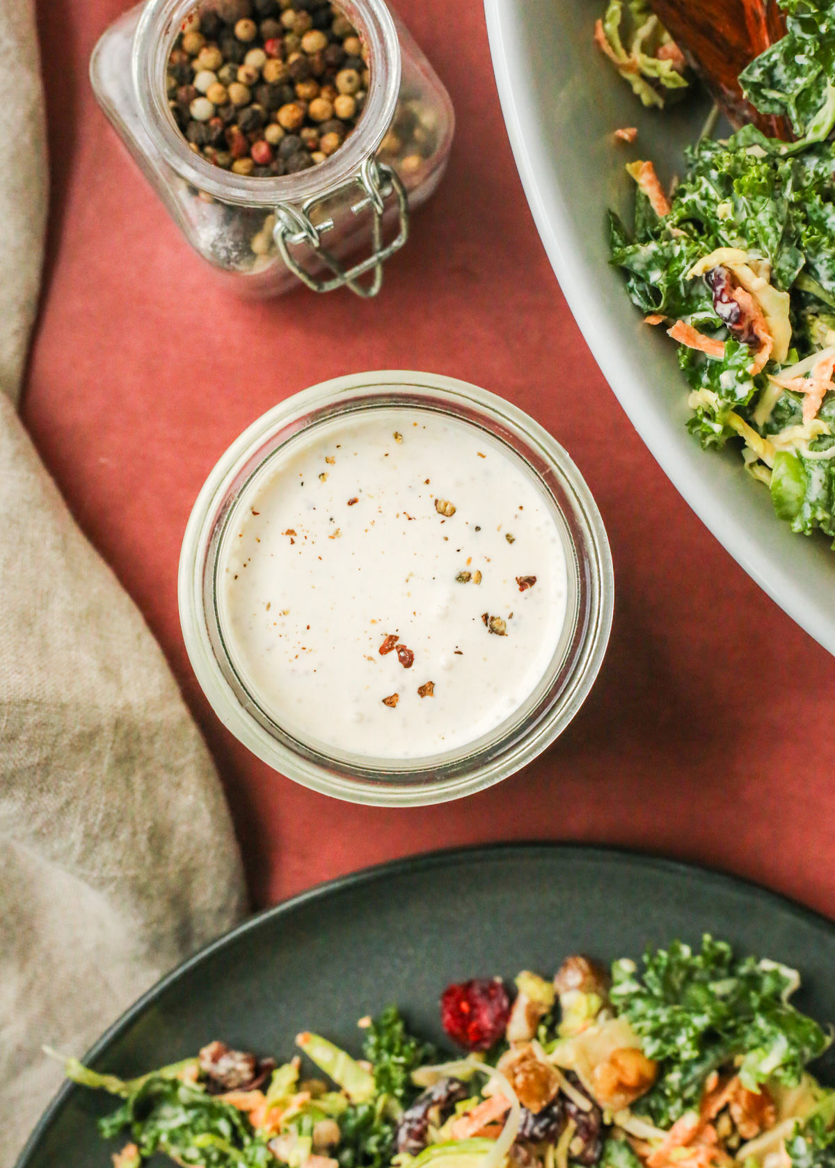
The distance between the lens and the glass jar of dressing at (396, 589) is 35.8 cm.
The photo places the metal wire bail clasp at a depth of 35.2 cm.
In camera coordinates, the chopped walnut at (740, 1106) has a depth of 37.3 cm.
